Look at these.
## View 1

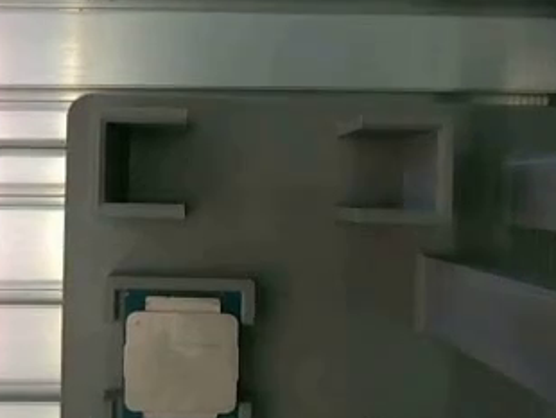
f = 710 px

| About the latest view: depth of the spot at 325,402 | 11.5 inches |
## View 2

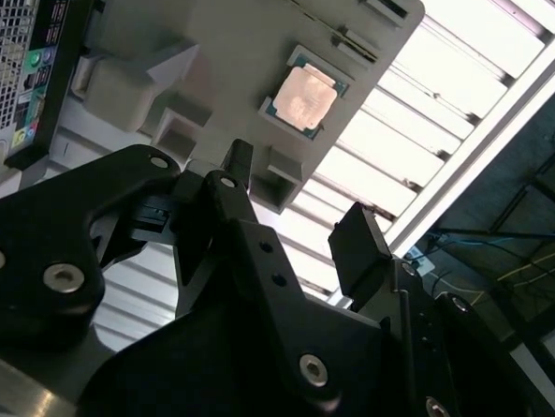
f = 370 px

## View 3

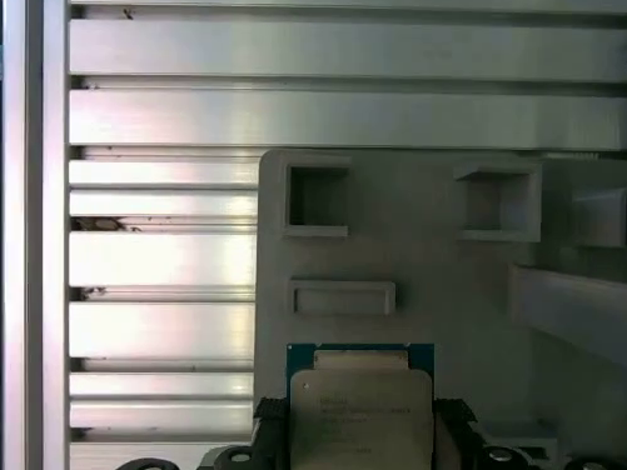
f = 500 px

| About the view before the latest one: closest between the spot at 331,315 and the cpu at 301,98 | the spot at 331,315 |
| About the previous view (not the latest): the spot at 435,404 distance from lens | 2.7 inches |
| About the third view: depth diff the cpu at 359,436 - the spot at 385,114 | -5.3 inches |
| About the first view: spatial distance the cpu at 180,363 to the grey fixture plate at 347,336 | 2.7 inches |
